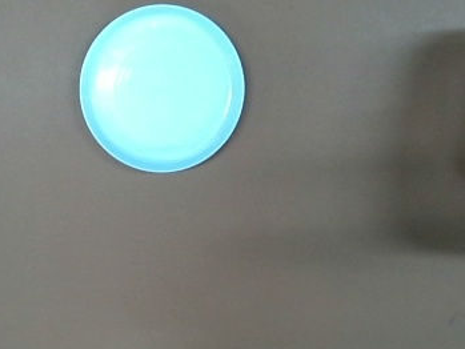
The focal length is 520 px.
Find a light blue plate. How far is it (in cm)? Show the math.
Position in the image: (163, 79)
Endpoints: (162, 5), (162, 172)
Span in pixels = 172 - 5 = 167 px
Real span: about 18.5 cm
Distance = focal length * real span / span in pixels = 520 * 18.5 / 167 = 57.6 cm
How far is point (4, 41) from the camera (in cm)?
59.4
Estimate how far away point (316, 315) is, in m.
0.635
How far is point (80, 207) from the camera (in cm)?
62.4
